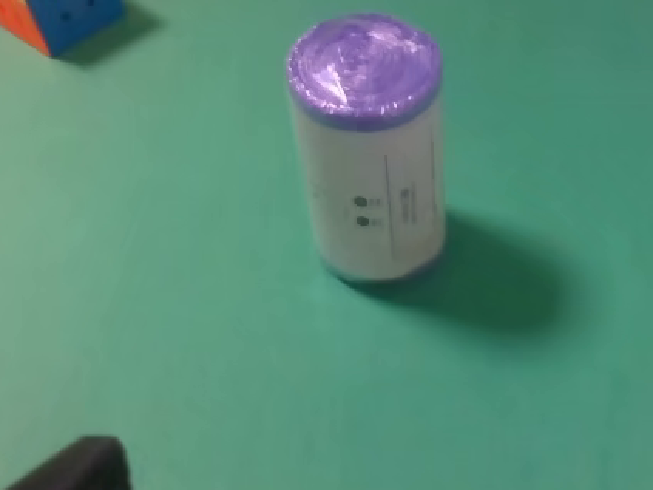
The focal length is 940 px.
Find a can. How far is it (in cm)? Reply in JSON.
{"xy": [366, 153], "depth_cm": 37.3}
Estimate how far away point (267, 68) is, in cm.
55.5
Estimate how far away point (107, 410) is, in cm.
40.7
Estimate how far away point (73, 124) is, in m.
0.520
